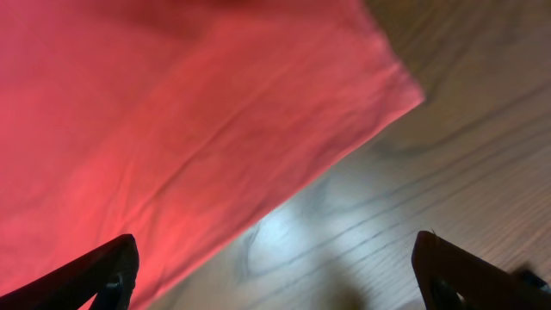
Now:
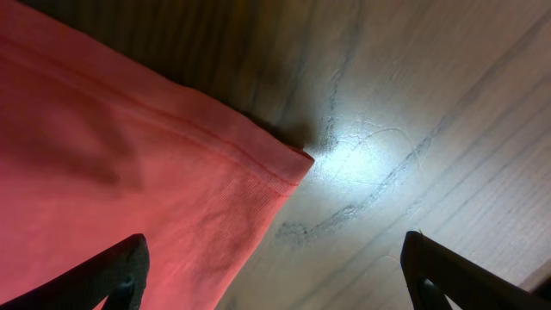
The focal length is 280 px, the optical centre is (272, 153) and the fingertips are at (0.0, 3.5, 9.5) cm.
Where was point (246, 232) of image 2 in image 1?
[370, 127]
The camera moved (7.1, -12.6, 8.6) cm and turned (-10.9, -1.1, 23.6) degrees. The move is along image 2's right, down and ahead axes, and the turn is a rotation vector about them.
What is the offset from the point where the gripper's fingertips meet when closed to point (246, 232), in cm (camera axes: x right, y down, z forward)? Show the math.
Match in image 1: (370, 127)
Lens distortion: small
With the camera's turn undone = (370, 127) rotated by (10.9, 1.1, -23.6) degrees = (350, 32)
Shift in y = 32 − 232 = -200 px
Pixels from centre = 32 − 153 = -121 px
Depth = (focal length × move down − pixels from centre × move ahead) / shift = (280 × (-12.6) − (-121) × 8.6) / (-200) = (-3528 − (-1040.6)) / (-200) = -2487.4 / (-200) = 12.4 cm
Right of the camera = (x − centre x) × depth / focal length = (246 − 272) × 12.4 / 280 = -1.2 cm
Down from the camera = (y − centre y) × depth / focal length = (232 − 153) × 12.4 / 280 = 3.5 cm
From the fingertips = (right, down, depth) − fingertips = (-1.2, 3.5, 12.4) − (0.0, 3.5, 9.5) = (-1.2, 0.0, 2.9) cm
Between the fingers? no
